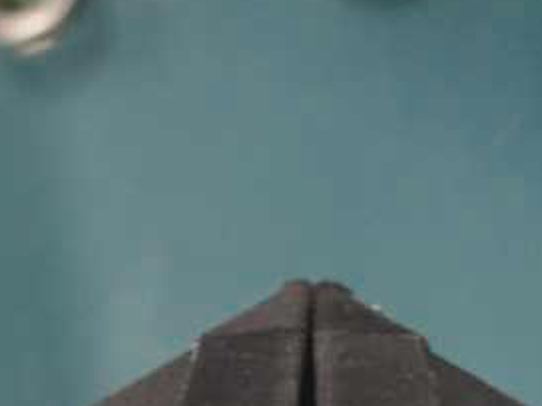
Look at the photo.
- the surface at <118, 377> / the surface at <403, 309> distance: 6 cm
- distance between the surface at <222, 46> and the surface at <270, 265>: 5 cm
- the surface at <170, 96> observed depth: 27 cm
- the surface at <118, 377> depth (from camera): 27 cm
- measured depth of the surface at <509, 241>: 26 cm
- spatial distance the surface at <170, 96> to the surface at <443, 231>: 6 cm
